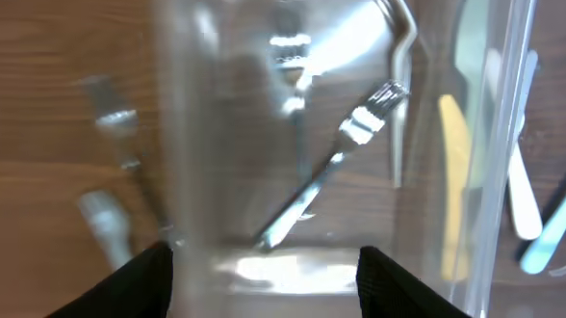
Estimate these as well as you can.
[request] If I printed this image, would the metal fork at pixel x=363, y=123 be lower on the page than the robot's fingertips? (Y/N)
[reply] N
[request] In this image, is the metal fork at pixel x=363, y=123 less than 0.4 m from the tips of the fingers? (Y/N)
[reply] Y
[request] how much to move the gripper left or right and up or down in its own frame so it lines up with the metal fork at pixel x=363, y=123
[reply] right 0.084 m, down 0.031 m
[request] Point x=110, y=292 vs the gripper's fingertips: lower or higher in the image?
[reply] lower
